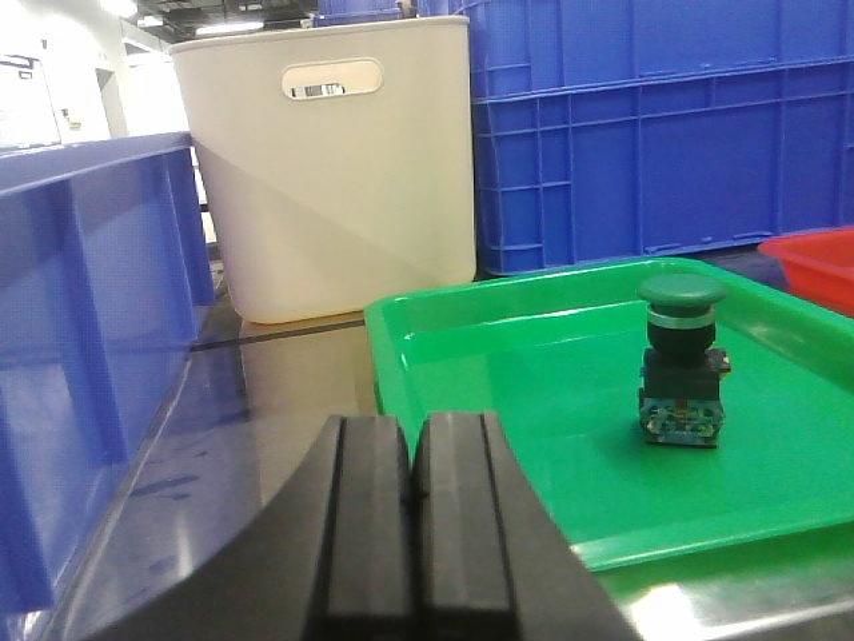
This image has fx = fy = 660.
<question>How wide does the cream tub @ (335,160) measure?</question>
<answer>Around 22.2 cm</answer>
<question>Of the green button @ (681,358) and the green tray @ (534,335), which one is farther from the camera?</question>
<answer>The green tray</answer>
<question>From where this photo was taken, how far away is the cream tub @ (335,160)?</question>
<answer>Around 52.4 cm</answer>
